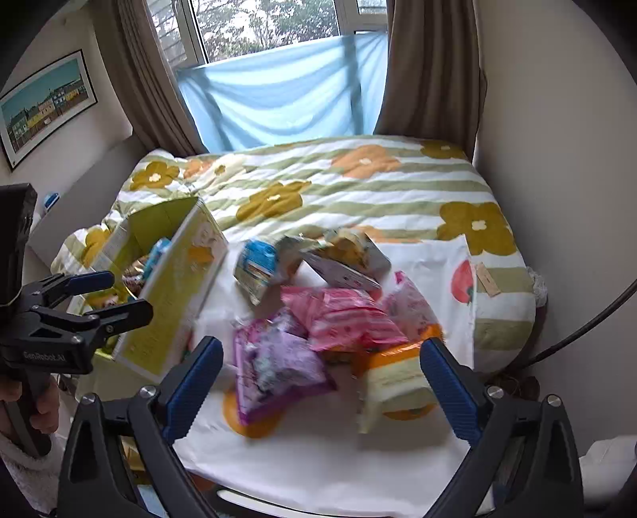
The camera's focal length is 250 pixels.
closest to cam between pixel (505, 307) and pixel (415, 74)?
Answer:
Pixel (505, 307)
nearer the camera? pixel (449, 155) or pixel (333, 336)
Answer:
Pixel (333, 336)
What is the depth value of pixel (244, 365)?
Answer:
Approx. 31.3 cm
What's the camera's distance to pixel (276, 215)?
Answer:
Approx. 92.2 cm
At what distance from the camera does pixel (228, 290) appear?
Answer:
Approx. 44.9 cm
what's the real distance pixel (505, 307) to pixel (415, 74)
Answer:
Approx. 130.0 cm
